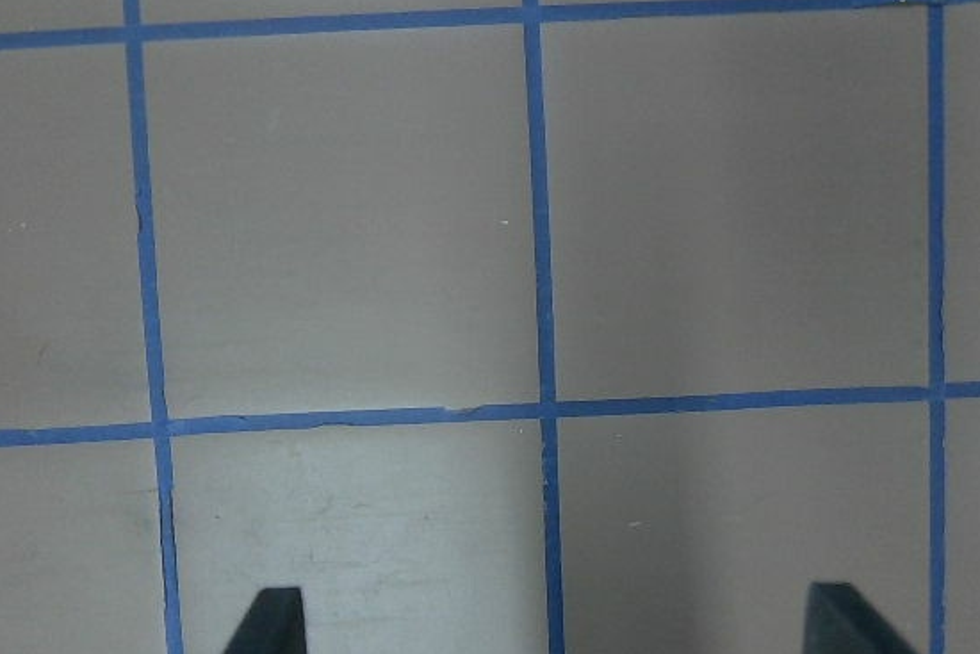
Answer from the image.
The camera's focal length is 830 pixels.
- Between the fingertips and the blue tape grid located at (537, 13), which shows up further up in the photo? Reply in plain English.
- In the photo, the blue tape grid located at (537, 13) appears further up.
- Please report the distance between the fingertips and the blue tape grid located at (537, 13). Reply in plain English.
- Looks like 43.0 centimeters.
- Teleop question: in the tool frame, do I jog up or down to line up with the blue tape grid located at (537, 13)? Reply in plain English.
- It's up.
